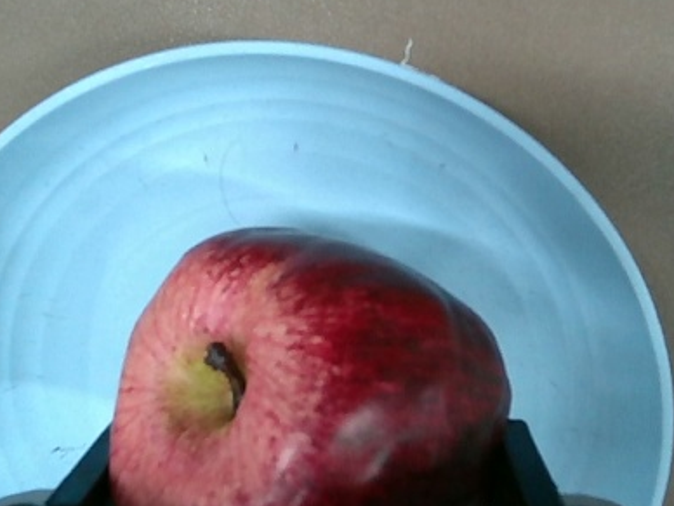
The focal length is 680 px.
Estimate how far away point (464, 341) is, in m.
0.122
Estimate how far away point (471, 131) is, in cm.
16.0
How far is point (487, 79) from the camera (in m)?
0.171
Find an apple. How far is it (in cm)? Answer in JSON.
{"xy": [311, 411], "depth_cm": 10.5}
